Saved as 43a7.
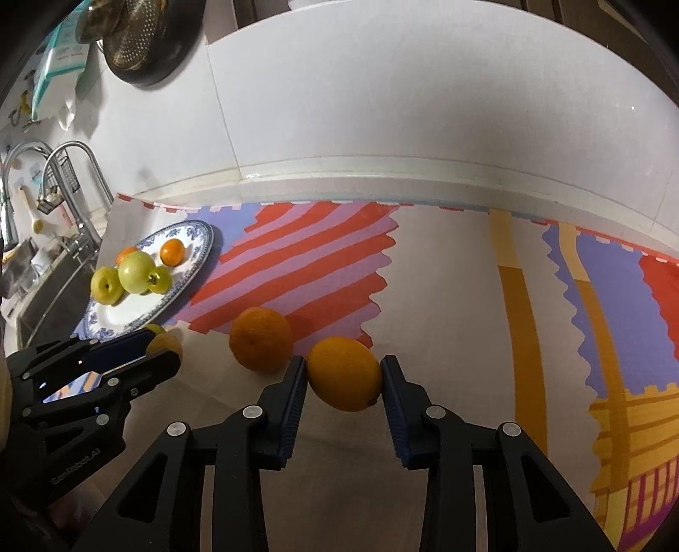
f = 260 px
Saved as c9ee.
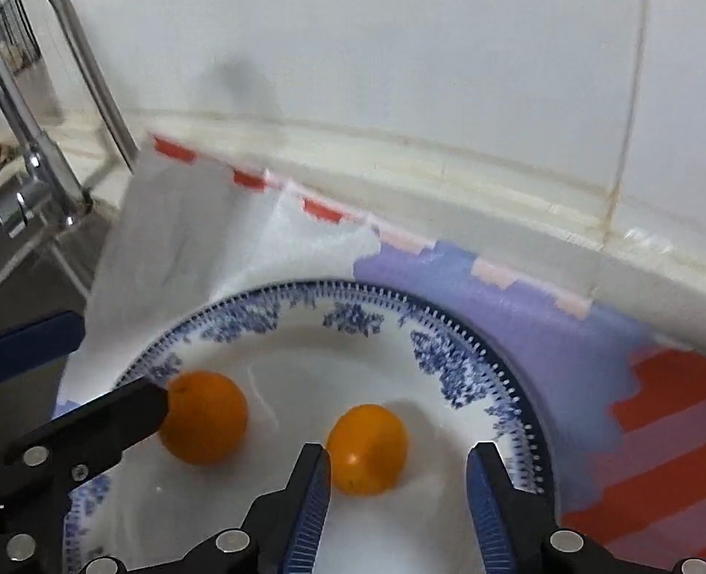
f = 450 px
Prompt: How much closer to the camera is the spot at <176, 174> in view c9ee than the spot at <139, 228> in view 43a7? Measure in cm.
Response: 10.4 cm

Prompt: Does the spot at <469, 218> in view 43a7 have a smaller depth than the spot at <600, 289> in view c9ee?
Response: No

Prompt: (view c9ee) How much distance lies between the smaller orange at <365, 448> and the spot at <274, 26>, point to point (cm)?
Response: 22.3 cm

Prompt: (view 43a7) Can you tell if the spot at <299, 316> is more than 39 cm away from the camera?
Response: No

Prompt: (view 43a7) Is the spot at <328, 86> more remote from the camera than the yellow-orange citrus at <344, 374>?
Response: Yes

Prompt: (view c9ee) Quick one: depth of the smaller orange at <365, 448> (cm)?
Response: 15.2 cm

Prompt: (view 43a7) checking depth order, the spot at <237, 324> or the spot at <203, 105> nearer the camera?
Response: The spot at <237, 324>

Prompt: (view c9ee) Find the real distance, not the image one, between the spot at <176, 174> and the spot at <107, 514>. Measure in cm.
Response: 17.7 cm

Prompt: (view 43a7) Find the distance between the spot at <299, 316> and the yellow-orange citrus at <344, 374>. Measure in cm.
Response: 9.8 cm

